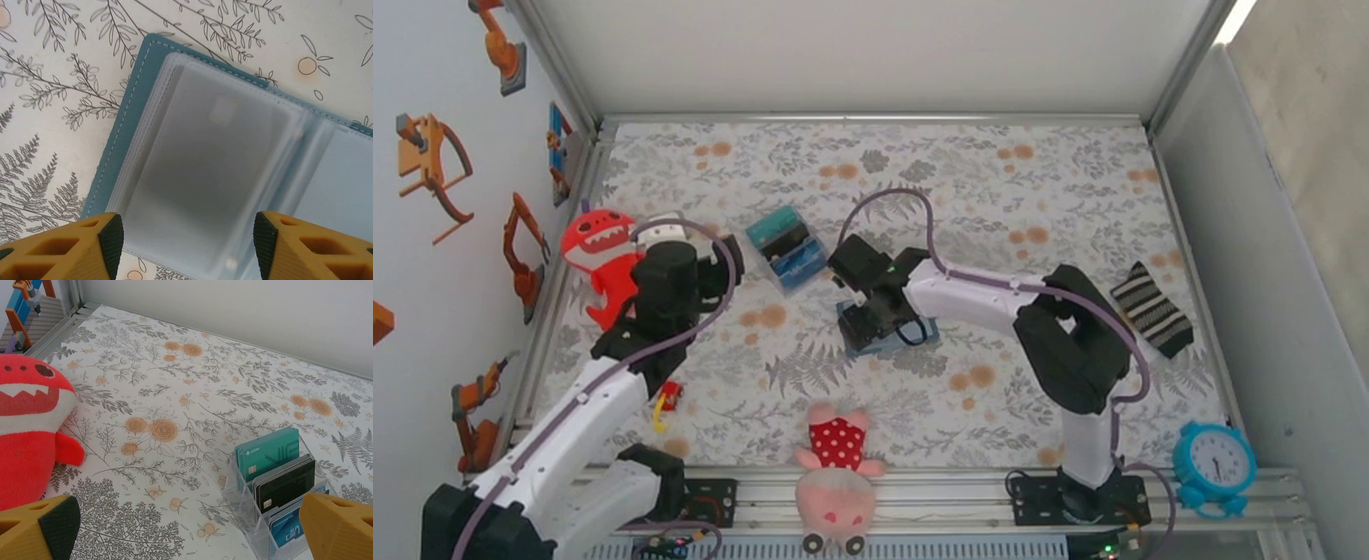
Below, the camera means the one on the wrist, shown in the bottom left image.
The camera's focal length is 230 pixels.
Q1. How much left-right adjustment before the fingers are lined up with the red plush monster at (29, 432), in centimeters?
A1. Around 15.9 centimeters left.

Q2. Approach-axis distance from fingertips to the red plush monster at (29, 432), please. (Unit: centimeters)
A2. 13.0 centimeters in the pointing direction.

